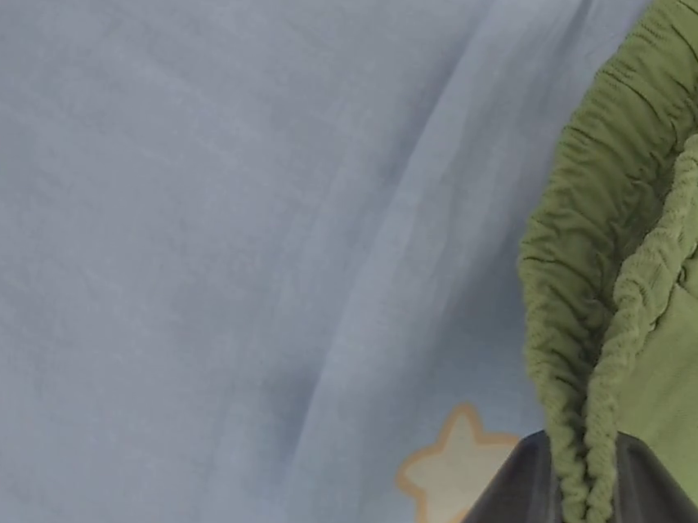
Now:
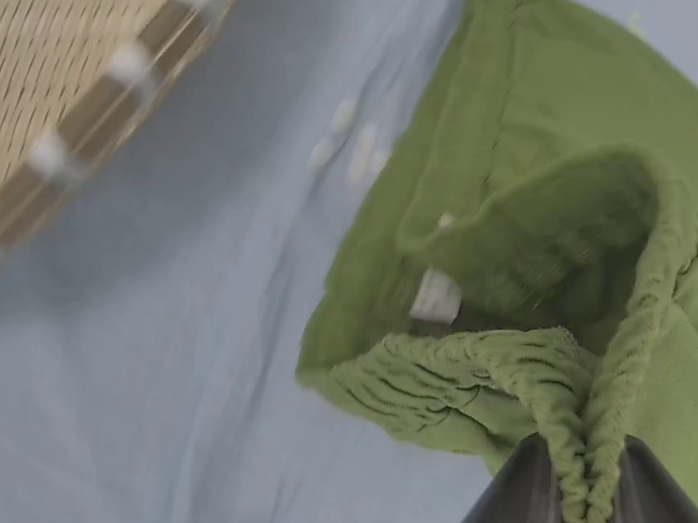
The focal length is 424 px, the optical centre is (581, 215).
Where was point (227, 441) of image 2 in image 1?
[532, 61]
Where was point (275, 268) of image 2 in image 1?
out of view
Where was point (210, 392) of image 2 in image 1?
out of view
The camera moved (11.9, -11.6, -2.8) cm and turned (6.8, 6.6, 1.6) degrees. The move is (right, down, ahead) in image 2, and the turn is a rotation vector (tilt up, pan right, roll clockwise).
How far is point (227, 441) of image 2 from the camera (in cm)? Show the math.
In image 1: (532, 61)
Lens distortion: too large to triangulate
Depth ≈ 12.7 cm
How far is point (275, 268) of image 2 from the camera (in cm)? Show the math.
In image 1: out of view, so can't triangulate
Depth ≈ 14.9 cm
